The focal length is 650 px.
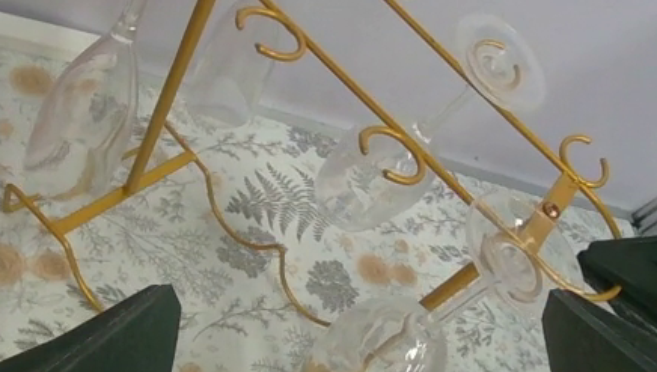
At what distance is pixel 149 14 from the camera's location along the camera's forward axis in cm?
67.5

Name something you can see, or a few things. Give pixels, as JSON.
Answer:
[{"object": "rack", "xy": [184, 60]}]

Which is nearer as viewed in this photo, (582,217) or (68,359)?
(68,359)

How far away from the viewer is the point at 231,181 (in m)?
0.681

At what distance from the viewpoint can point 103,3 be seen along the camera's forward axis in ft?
2.164

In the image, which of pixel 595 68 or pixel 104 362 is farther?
pixel 595 68

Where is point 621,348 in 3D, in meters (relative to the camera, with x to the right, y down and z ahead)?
(0.048, 0.027, 0.101)

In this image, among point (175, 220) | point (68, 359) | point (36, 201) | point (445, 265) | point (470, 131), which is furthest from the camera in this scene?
point (470, 131)

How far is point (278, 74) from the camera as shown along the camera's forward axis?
0.749 meters

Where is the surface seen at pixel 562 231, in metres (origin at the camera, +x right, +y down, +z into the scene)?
(0.337, 0.065, 0.906)

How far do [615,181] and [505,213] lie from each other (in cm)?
77.1

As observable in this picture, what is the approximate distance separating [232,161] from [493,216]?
444 millimetres

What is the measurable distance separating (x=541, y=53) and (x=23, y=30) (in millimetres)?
553

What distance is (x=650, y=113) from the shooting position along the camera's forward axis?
0.854 meters

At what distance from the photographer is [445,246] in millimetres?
773

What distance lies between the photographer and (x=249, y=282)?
618 millimetres

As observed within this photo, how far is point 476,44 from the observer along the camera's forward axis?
36.7cm
